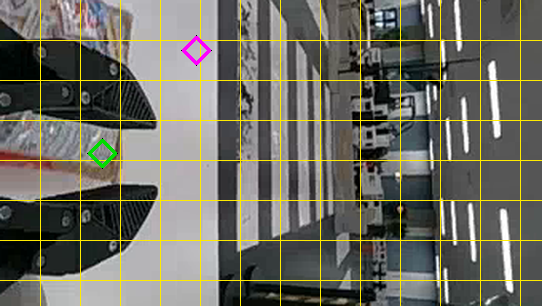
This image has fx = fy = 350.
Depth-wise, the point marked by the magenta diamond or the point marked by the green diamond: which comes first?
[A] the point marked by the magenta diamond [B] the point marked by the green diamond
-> B
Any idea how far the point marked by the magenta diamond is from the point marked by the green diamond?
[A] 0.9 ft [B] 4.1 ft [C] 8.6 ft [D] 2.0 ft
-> A
